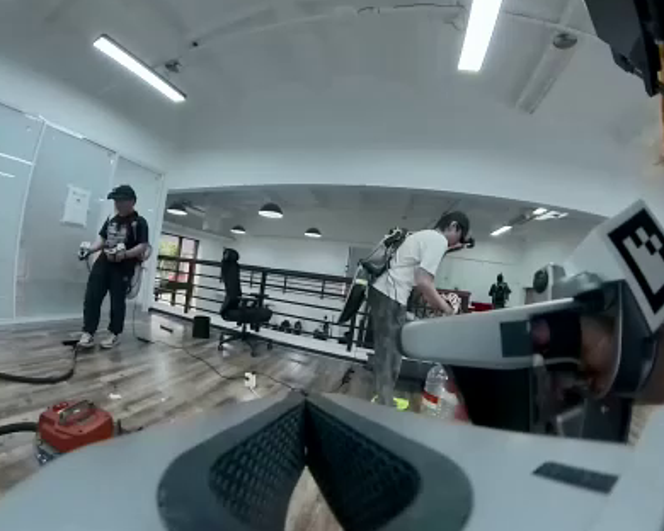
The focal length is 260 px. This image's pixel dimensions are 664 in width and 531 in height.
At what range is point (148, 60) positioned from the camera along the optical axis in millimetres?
2451

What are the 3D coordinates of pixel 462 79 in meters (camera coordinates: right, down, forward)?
(1.767, -2.430, 2.796)

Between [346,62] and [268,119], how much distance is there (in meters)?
1.425

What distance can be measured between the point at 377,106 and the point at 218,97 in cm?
253.9

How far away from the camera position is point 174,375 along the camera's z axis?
6.050 ft

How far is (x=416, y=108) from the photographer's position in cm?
304.1

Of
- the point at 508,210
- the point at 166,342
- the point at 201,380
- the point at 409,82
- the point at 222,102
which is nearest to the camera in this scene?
the point at 201,380

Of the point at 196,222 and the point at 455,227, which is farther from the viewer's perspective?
the point at 196,222

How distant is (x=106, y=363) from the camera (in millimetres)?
1671

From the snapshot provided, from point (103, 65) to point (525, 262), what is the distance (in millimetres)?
9370

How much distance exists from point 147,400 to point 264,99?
13.631ft

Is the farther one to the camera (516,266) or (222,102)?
(516,266)

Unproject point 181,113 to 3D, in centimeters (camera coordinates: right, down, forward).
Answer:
(-266.3, -278.5, 375.0)

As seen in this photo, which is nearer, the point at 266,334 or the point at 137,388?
the point at 137,388

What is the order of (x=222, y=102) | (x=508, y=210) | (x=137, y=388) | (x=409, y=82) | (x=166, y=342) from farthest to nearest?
(x=508, y=210)
(x=222, y=102)
(x=409, y=82)
(x=166, y=342)
(x=137, y=388)

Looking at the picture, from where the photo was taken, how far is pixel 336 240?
6.390 m

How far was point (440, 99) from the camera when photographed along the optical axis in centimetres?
295.9

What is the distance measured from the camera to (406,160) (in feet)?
10.056

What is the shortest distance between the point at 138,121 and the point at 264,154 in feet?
7.072

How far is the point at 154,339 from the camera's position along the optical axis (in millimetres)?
2536

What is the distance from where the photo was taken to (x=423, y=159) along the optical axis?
118.84 inches

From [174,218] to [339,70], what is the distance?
5184 mm

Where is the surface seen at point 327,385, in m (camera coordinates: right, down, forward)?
(-0.025, 1.102, 2.231)
